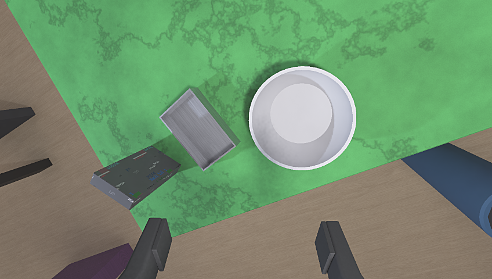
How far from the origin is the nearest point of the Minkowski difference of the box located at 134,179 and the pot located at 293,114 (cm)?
15.8 centimeters

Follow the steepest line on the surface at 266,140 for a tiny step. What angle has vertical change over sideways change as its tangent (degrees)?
73°

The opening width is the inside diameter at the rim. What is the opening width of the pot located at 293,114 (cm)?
12.8 centimeters

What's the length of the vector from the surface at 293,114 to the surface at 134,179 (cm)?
25.1 centimeters

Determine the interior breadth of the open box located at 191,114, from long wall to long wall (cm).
6.8 centimeters

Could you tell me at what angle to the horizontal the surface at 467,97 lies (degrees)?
0°

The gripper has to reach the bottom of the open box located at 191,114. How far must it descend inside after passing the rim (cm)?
2.7 centimeters

